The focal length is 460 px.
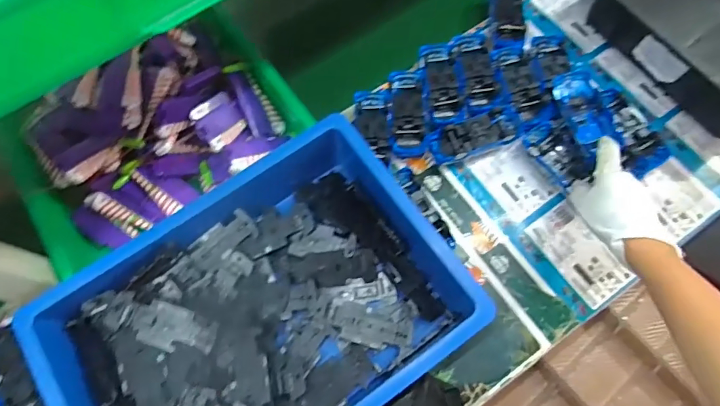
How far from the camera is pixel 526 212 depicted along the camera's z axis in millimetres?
661

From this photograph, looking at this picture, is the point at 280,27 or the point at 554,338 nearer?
the point at 554,338

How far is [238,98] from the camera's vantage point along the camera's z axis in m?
0.665

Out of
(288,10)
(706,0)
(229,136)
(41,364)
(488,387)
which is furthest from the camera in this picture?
(288,10)

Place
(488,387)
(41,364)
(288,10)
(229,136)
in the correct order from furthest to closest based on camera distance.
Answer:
(288,10) > (229,136) > (488,387) > (41,364)

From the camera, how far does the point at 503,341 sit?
1.970ft

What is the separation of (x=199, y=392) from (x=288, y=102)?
395 mm

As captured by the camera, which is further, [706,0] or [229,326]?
[706,0]

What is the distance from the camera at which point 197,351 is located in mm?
542

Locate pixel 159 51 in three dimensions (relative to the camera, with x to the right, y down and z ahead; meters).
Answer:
(-0.293, -0.221, 0.663)

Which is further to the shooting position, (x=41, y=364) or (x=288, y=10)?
(x=288, y=10)

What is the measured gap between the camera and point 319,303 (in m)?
0.596

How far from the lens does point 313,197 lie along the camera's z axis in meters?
0.647

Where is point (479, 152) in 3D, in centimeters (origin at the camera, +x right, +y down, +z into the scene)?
(17.3, -7.4, 67.3)

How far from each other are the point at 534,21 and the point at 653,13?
195 millimetres

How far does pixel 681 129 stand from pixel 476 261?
0.397 m

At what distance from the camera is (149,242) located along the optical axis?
544 millimetres

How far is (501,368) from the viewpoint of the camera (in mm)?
594

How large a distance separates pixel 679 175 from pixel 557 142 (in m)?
0.181

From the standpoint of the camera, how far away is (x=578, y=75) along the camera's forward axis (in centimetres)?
66.6

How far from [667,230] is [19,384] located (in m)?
0.869

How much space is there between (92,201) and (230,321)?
0.868ft

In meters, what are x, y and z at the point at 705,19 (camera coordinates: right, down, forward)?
(0.567, -0.301, 0.763)
